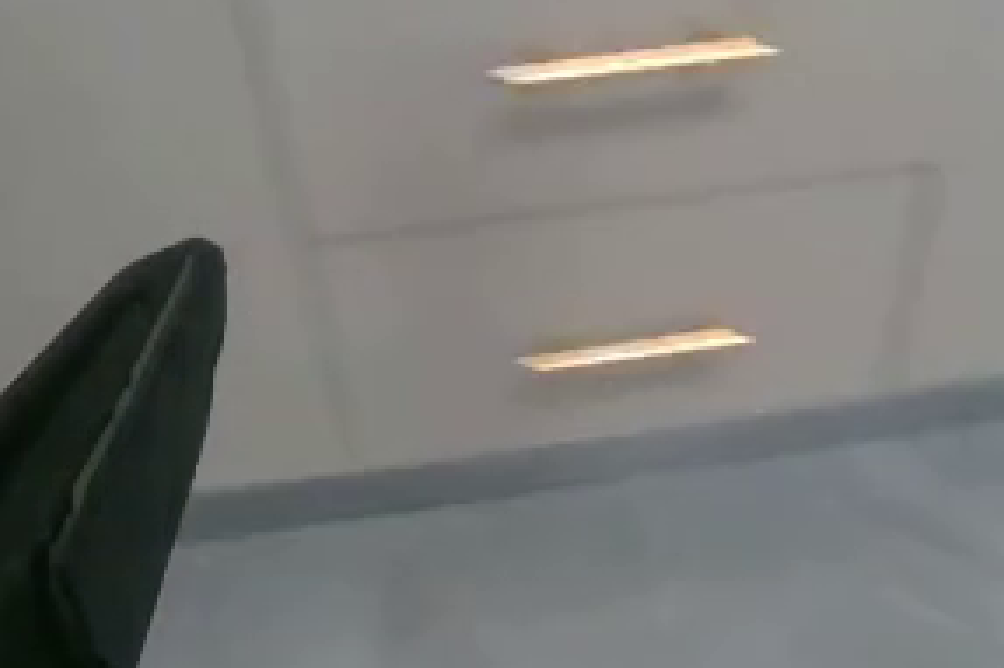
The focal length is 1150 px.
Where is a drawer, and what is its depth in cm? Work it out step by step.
Location: (771, 264)
Endpoints: (345, 357), (900, 281)
Size in pixels = sqrt((900 - 345)**2 + (357 - 281)**2) = 560 px
Physical size ~ 37.5 cm
Distance from the camera = focal length * physical size / size in pixels = 1150 * 37.5 / 560 = 77.0 cm
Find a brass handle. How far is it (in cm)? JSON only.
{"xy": [708, 340], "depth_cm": 76.8}
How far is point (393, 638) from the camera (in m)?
0.818
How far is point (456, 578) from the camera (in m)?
0.850
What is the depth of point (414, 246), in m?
0.693
